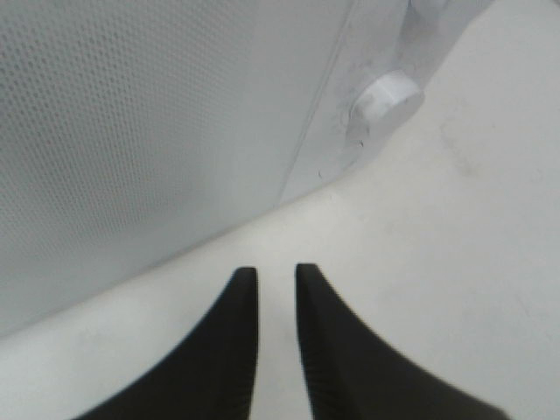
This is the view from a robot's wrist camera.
more distant: the spot at pixel (324, 194) or the spot at pixel (180, 123) = the spot at pixel (324, 194)
farther from camera (the spot at pixel (224, 111) vs the spot at pixel (453, 155)) = the spot at pixel (453, 155)
estimated 3D distance, the spot at pixel (224, 111) to the spot at pixel (324, 194) = 168 mm
farther item, the spot at pixel (279, 73) vs the spot at pixel (558, 315) = the spot at pixel (558, 315)
the spot at pixel (294, 311) depth estimate = 277 mm
